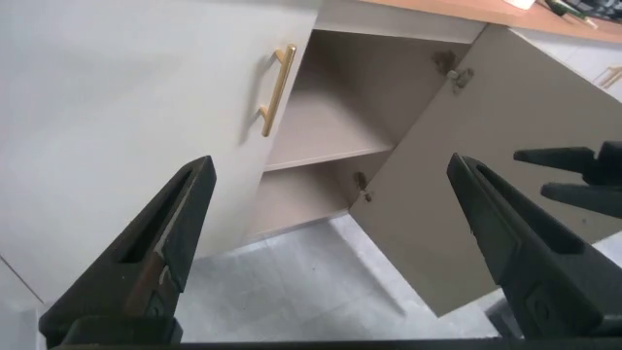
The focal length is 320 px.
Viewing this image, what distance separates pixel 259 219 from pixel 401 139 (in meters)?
0.43

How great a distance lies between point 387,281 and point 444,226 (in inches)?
14.26

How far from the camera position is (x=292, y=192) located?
3.086 ft

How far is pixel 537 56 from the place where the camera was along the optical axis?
0.54 meters

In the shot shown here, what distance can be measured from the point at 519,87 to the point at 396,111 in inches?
11.44

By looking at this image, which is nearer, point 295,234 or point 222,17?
point 222,17

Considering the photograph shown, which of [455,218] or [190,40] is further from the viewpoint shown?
[455,218]

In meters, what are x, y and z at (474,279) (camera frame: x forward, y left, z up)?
(0.724, -0.378, -0.231)

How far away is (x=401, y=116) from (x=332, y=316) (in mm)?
580

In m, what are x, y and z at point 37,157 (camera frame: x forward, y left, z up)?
(0.352, 0.306, 0.023)

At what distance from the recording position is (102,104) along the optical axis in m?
0.34

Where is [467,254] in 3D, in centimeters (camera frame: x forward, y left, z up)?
(72.1, -36.0, -17.2)

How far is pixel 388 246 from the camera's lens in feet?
2.99

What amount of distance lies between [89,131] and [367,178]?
2.322 feet

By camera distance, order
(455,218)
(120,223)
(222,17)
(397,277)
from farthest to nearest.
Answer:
(397,277)
(455,218)
(120,223)
(222,17)

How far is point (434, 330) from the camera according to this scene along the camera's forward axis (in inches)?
39.77

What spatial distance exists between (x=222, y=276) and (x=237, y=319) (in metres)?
0.12

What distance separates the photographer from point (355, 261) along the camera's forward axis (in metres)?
1.02

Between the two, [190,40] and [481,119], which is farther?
[481,119]

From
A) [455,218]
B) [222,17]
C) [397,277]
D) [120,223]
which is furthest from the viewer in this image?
[397,277]

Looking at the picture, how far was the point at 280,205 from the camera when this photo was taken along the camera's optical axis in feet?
2.95

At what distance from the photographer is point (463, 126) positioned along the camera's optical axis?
0.67 metres

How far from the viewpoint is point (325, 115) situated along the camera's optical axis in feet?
2.63
